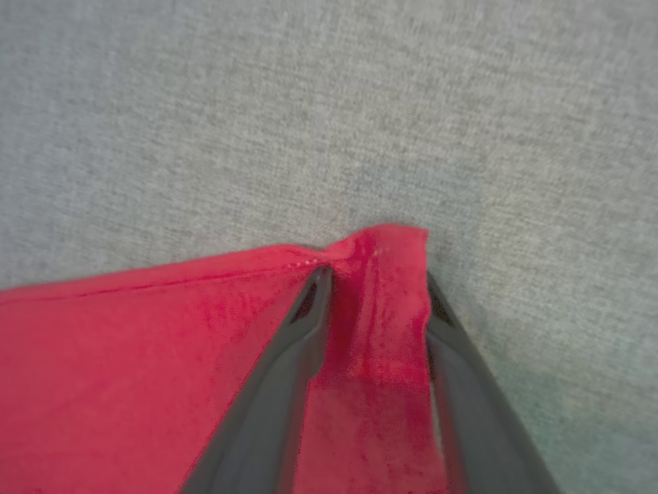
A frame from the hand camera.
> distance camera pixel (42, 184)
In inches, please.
Close to 4.6 in.
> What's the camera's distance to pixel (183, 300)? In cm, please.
Depth: 11.3 cm.
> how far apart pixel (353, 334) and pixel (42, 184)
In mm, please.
Somewhere around 115 mm.
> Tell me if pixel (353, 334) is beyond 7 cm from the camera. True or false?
True
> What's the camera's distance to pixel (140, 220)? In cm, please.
Approximately 10.9 cm.
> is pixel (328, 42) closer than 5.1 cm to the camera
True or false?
False
